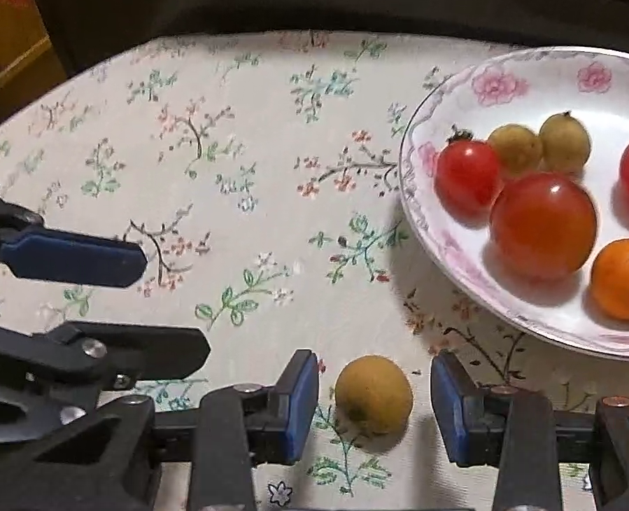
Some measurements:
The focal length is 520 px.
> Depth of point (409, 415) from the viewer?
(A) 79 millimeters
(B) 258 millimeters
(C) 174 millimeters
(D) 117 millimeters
C
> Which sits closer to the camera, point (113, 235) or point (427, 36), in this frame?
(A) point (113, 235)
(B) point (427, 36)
A
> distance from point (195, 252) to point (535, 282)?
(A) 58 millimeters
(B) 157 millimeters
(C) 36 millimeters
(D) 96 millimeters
B
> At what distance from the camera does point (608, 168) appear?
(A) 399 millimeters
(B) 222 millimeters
B
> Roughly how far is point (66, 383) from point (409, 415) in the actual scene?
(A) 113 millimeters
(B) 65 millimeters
A
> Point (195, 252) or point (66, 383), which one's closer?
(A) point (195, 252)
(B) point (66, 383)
B
